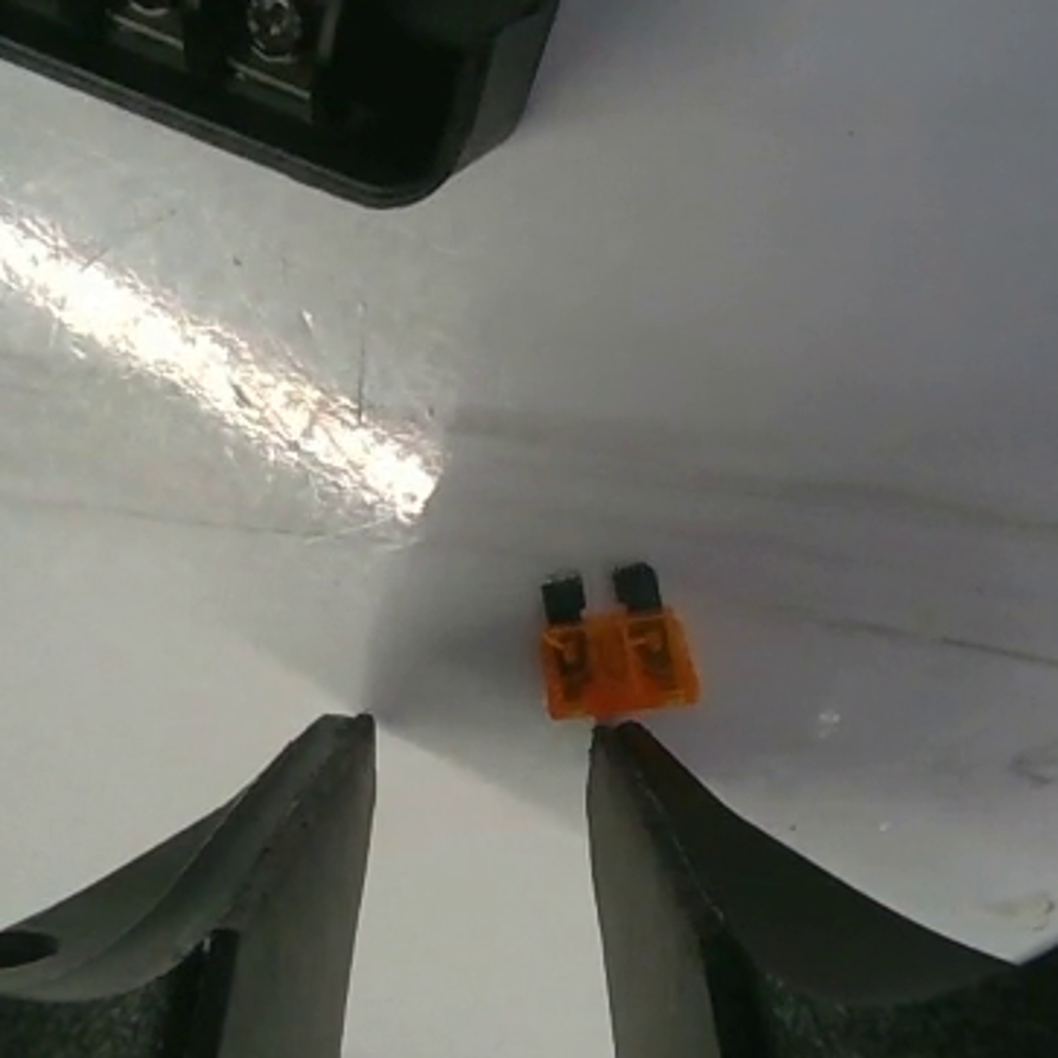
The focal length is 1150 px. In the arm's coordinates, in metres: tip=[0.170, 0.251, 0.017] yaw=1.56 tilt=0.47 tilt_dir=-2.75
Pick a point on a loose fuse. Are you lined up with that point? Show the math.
Loose fuse: pixel (613, 665)
Going straight down, the gripper lands at: (468, 719)
Error right in the picture ≈ 0.019 m
Error up in the picture ≈ 0.013 m
Picture right, in the arm's axes = (cos(yaw), sin(yaw)) = (cos(1.56), sin(1.56)) = (0.011, 1.000)
Picture up, in the arm's axes = (-sin(yaw), cos(yaw)) = (-1.000, 0.011)
Move = error right × picture right + error up × picture up = 0.019 × (0.011, 1.000) + 0.013 × (-1.000, 0.011) = (-0.013, 0.019) m
Target = tip + move = (0.170, 0.251) + (-0.013, 0.019) = (0.157, 0.270) m
Distance to move = √((-0.013)² + 0.019²) = 0.023 m
Lined up (within 0.02 m)? 0.023 ≥ 0.02, so no
